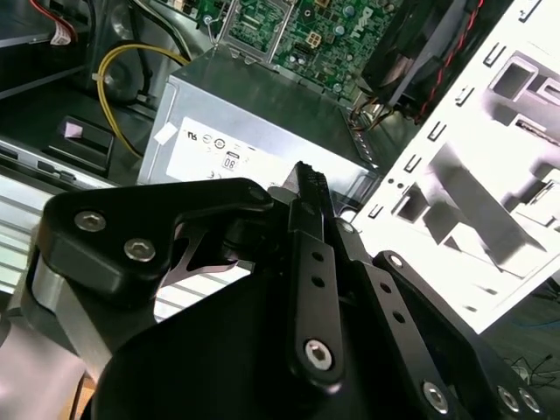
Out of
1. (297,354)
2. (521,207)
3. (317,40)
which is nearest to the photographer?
(297,354)

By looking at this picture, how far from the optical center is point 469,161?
37.6 centimetres

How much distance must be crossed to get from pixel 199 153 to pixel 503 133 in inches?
12.62

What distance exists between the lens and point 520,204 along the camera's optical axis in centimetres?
38.9

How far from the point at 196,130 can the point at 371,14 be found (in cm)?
19.8

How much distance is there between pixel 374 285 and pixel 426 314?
0.075 feet

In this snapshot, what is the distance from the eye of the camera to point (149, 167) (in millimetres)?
225

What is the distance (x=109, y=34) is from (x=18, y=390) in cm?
38.6

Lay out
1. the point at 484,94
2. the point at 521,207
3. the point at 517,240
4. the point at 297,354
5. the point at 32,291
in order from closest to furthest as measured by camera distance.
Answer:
1. the point at 297,354
2. the point at 32,291
3. the point at 517,240
4. the point at 484,94
5. the point at 521,207

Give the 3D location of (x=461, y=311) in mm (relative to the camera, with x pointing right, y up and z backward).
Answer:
(270, -153, -508)

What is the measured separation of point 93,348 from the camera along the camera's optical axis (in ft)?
0.225

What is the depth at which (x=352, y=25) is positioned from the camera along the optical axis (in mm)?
303

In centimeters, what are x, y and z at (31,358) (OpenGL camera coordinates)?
(-27.9, -16.9, -38.6)

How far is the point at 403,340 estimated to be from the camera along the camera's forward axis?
75 mm

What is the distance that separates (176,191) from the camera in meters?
0.099

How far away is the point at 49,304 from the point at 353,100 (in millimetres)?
306

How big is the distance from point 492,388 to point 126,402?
0.075 meters

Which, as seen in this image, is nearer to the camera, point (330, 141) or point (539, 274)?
point (330, 141)

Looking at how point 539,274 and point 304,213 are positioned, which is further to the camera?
point 539,274

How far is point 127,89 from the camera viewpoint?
34.9 centimetres

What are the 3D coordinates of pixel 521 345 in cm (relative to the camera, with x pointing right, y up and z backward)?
(127.5, -72.3, -180.4)

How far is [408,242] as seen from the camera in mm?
446

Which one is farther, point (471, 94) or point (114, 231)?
point (471, 94)
